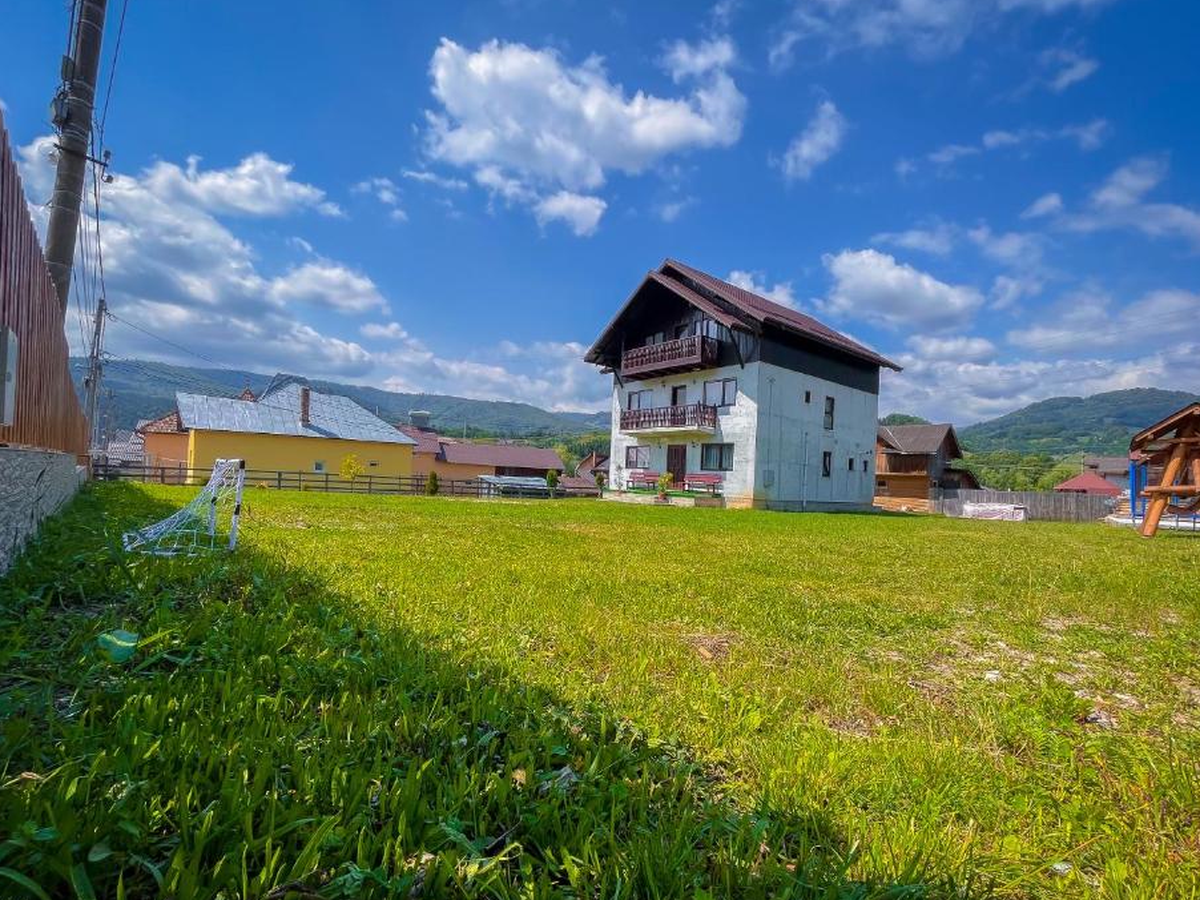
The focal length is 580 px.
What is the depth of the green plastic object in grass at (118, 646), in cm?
246.5
